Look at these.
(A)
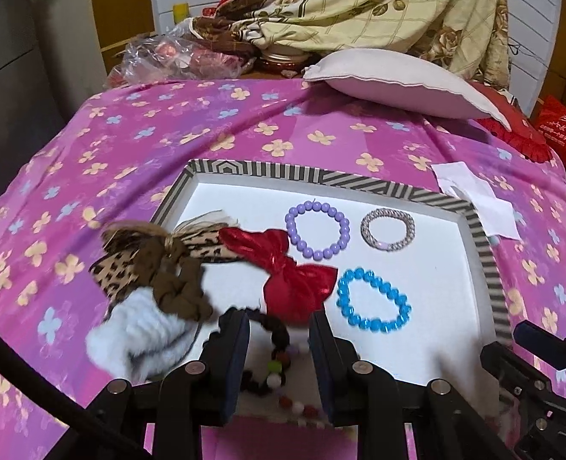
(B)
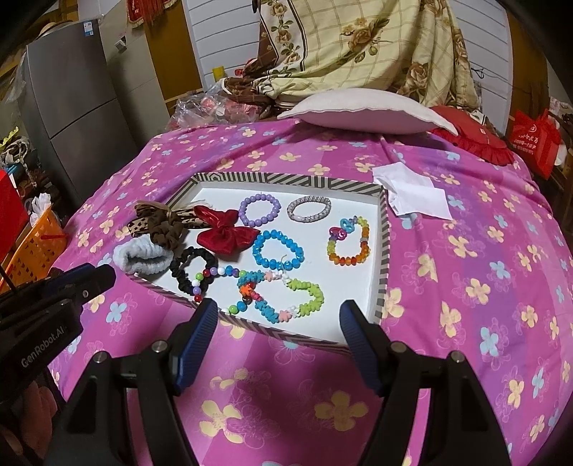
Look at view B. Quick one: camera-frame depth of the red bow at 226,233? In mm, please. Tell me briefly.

Roughly 278mm.

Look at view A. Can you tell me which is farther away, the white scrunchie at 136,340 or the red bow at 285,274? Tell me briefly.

The red bow lies farther out.

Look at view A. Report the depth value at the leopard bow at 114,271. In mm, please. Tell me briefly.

The camera is 175mm from the leopard bow at 114,271.

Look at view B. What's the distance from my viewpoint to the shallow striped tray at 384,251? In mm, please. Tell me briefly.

216mm, roughly.

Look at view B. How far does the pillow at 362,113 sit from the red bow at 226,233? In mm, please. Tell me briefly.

Best guess: 391mm.

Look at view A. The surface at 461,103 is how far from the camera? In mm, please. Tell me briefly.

Around 364mm.

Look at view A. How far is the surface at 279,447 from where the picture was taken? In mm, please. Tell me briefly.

137mm, roughly.

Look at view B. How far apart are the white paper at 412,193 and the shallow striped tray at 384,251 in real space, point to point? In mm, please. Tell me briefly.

Roughly 149mm.

